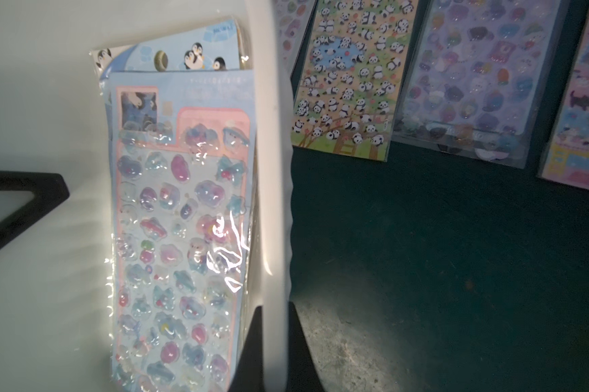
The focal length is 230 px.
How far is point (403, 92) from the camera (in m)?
0.211
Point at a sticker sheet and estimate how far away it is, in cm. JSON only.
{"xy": [348, 89], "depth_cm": 22.7}
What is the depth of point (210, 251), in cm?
12.5
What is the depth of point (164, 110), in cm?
11.7
